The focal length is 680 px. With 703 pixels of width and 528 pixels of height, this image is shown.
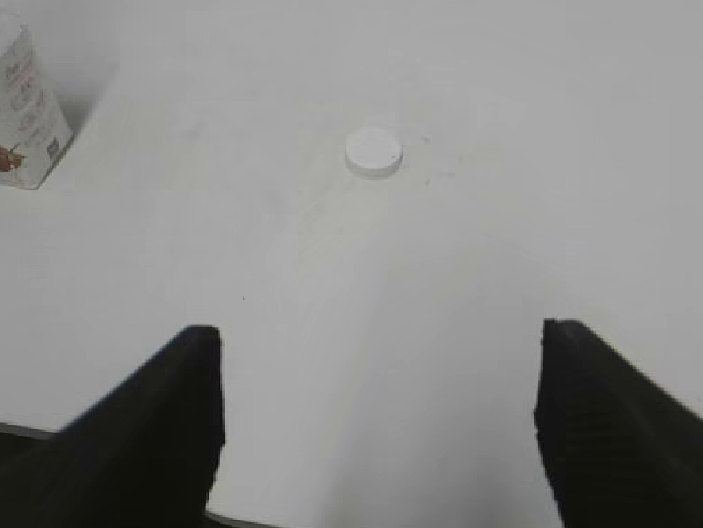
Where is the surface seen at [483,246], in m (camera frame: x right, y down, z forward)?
(0.082, -0.011, 0.419)

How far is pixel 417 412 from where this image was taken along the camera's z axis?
1.178ft

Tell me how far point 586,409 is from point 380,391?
27.3cm

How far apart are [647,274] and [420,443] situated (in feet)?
0.586

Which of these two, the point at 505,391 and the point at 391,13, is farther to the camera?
the point at 391,13

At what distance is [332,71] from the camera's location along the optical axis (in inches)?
19.91

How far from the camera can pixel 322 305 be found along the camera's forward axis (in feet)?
1.292

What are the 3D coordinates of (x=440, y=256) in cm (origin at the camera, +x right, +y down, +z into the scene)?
(5.4, -0.5, 41.5)

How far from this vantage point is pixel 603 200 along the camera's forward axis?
44.2 cm

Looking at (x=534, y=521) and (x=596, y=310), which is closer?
(x=534, y=521)

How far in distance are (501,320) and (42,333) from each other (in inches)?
9.87

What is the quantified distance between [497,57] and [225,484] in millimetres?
364

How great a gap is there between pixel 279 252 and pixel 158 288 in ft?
0.234

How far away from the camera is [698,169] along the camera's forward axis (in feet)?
1.506

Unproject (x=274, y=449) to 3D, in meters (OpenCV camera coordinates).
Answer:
(-0.038, 0.091, 0.348)

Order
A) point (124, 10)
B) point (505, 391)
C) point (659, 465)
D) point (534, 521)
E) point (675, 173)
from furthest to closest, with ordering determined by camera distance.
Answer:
1. point (124, 10)
2. point (675, 173)
3. point (505, 391)
4. point (534, 521)
5. point (659, 465)

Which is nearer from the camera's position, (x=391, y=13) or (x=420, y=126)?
(x=420, y=126)

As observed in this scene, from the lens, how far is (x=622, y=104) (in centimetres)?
49.4

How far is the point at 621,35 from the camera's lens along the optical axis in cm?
53.9

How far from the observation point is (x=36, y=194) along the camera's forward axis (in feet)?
1.423

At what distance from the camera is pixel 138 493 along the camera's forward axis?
86mm

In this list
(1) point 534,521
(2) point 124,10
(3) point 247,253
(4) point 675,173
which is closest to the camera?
(1) point 534,521

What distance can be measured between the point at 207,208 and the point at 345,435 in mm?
168
